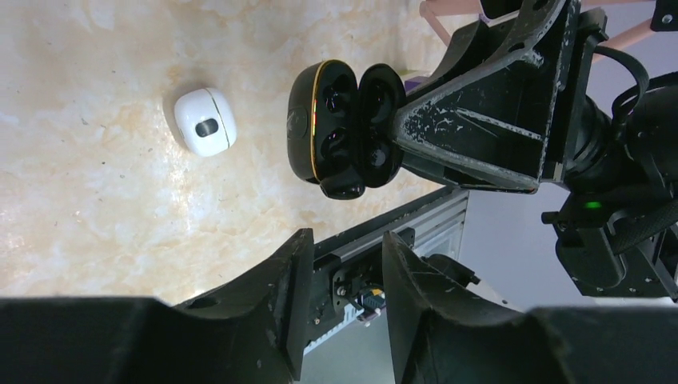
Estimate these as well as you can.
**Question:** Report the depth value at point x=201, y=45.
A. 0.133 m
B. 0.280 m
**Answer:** B.

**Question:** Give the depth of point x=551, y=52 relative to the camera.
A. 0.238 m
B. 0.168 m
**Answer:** B.

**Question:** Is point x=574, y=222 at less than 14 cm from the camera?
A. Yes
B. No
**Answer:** B.

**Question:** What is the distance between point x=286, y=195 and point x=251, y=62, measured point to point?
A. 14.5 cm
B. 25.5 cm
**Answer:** A.

